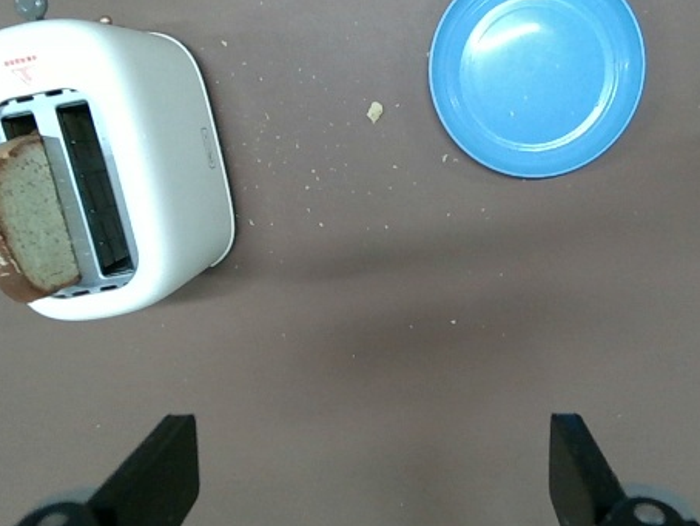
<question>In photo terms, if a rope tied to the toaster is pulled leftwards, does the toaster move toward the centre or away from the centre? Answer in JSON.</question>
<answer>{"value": "away from the centre"}</answer>
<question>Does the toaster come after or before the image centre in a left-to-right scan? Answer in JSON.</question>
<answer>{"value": "before"}</answer>
